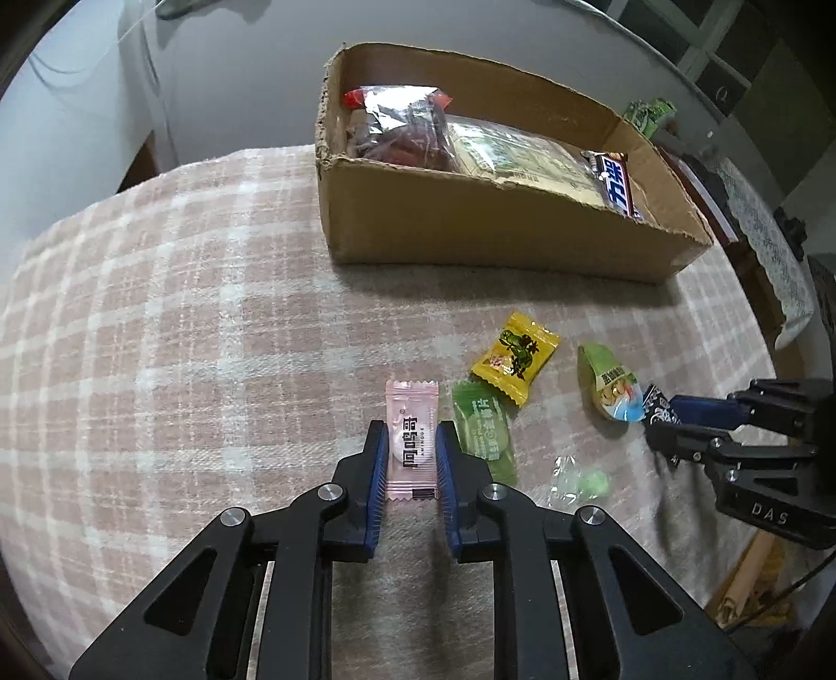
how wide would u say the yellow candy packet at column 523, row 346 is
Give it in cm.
2.4 centimeters
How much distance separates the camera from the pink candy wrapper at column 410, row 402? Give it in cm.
13.1 centimeters
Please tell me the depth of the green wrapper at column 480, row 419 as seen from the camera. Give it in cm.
13.1 centimeters
